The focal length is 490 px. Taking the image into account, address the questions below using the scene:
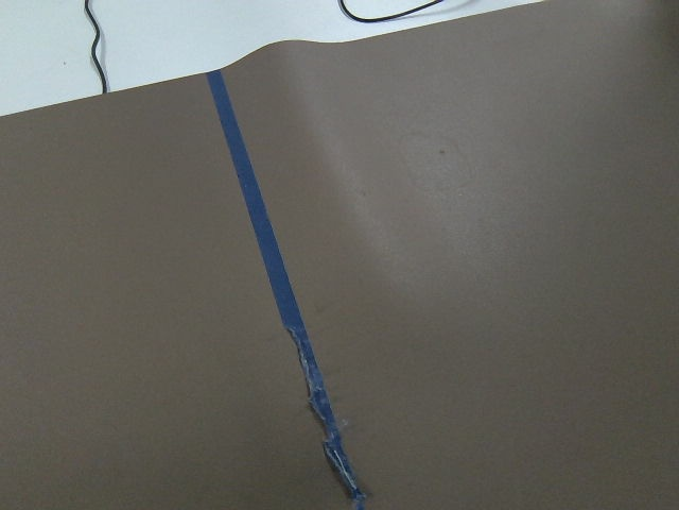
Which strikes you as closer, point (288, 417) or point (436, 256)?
point (288, 417)

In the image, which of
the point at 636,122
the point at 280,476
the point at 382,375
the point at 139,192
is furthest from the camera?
the point at 636,122

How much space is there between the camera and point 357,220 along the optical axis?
28.4 centimetres

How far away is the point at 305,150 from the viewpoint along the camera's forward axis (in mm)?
309

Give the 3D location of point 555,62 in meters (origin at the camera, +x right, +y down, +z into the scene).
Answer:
(0.154, -0.140, 0.353)

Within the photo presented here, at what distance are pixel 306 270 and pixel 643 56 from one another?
11.72 inches

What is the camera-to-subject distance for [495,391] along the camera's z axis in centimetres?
23.7

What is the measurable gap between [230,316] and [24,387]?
102mm

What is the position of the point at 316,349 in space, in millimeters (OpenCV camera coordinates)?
(-12, 45, 246)

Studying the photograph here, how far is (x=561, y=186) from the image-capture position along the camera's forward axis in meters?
0.297

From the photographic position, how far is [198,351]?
0.245 metres

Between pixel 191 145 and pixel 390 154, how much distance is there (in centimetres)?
12.5

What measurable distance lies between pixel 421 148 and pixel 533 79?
10.5 cm

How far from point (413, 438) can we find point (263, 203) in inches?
5.97

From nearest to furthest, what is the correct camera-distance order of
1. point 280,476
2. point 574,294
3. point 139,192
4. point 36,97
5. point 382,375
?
point 280,476 → point 382,375 → point 574,294 → point 139,192 → point 36,97

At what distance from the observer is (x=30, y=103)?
0.463 metres

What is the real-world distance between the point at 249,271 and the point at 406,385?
10.2cm

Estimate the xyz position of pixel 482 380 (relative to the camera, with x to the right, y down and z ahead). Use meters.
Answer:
(0.069, 0.060, 0.240)

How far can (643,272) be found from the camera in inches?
10.61

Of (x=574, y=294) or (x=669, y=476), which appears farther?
(x=574, y=294)

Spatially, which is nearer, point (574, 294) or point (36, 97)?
point (574, 294)

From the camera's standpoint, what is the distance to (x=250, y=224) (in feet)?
0.925

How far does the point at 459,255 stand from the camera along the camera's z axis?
10.77 inches
